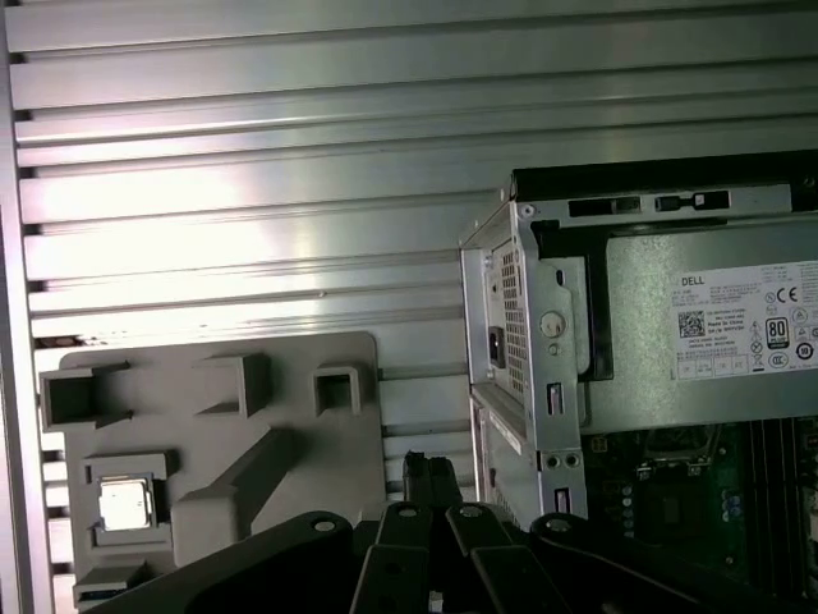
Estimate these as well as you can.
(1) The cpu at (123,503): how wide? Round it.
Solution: Something like 3 centimetres.
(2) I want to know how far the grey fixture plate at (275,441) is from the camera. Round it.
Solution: That's 32 centimetres.
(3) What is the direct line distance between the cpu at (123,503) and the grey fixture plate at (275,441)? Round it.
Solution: It's about 12 centimetres.
